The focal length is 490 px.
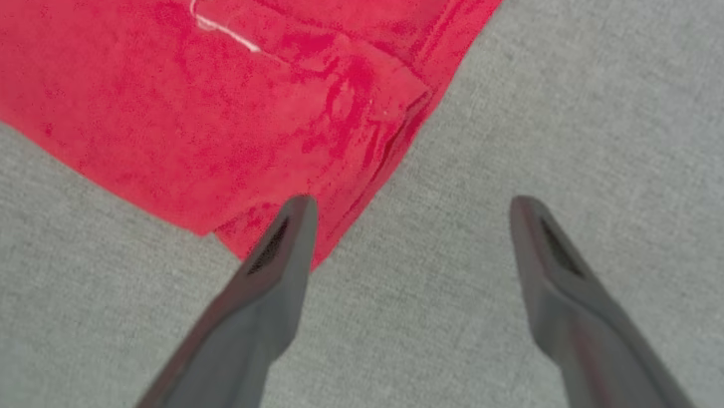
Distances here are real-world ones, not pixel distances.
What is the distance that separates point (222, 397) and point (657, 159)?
200mm

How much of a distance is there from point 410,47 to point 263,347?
14.0cm

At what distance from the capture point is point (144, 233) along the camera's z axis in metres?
0.20

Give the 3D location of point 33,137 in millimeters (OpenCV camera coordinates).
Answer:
(-122, -25, 190)

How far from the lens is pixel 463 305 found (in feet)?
0.67

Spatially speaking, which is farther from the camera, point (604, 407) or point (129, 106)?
point (129, 106)

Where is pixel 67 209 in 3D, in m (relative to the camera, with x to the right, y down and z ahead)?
(-0.114, 0.002, 0.199)

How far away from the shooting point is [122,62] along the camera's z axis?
186 millimetres

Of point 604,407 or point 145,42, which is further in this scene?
point 145,42

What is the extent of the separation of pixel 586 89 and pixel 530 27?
0.04 meters

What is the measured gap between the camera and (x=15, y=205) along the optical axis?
20.0 centimetres

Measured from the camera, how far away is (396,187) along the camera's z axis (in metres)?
0.20

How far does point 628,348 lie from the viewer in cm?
7.0

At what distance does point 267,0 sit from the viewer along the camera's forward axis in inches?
7.32

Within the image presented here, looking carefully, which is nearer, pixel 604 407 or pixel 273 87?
pixel 604 407

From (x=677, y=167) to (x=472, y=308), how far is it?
0.355 feet

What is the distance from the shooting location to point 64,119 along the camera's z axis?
0.19m

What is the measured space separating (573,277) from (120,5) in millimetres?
183

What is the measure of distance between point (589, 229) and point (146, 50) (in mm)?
189

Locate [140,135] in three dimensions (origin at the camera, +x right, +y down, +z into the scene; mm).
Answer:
(-83, -26, 190)

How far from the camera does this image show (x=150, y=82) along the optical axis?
0.19m
